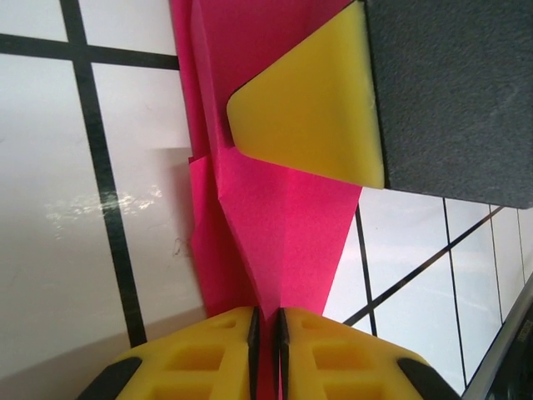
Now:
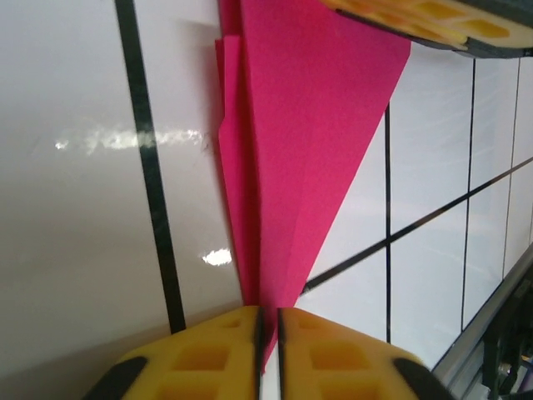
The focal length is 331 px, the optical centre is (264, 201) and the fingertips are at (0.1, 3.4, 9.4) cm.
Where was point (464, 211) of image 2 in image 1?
[447, 263]
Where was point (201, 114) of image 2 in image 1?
[173, 223]
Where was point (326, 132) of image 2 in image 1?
[301, 220]
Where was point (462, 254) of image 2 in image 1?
[454, 304]
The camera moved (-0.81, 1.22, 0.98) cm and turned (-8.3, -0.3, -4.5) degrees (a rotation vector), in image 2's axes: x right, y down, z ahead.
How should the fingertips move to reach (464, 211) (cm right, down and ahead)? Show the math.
In image 1: (447, 263)
Lens distortion: small
Without the rotation = (447, 263) rotated by (8.3, 0.3, 4.5) degrees = (442, 228)
Shift in x = 442 − 464 = -22 px
Pixels from centre = 442 − 264 = 178 px
Depth = (focal length × move right − pixels from centre × move ahead) / shift = (331 × (-0.81) − 178 × 0.98) / (-22) = (-268.11 − 174.44) / (-22) = -442.55 / (-22) = 20.1 cm
Right of the camera ≈ 12.3 cm
Down from the camera ≈ 0.6 cm
Offset = (right, down, depth) − fingertips = (12.3, 0.6, 20.1) − (0.1, 3.4, 9.4) = (12.2, -2.8, 10.7) cm
Between the fingers? no
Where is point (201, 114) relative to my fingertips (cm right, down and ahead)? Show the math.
In image 1: (173, 223)
Lens distortion: small
Without the rotation = (173, 223) rotated by (8.3, 0.3, 4.5) degrees = (175, 168)
Shift in y = 168 − 114 = 54 px
Pixels from centre = 168 − 201 = -33 px
Depth = (focal length × move down − pixels from centre × move ahead) / shift = (331 × 1.22 − (-33) × 0.98) / 54 = (403.82 − (-32.34)) / 54 = 436.16 / 54 = 8.1 cm
Right of the camera = (x − centre x) × depth / focal length = (201 − 264) × 8.1 / 331 = -1.5 cm
Down from the camera = (y − centre y) × depth / focal length = (114 − 201) × 8.1 / 331 = -2.1 cm
Offset = (right, down, depth) − fingertips = (-1.5, -2.1, 8.1) − (0.1, 3.4, 9.4) = (-1.6, -5.5, -1.3) cm
Between the fingers? no
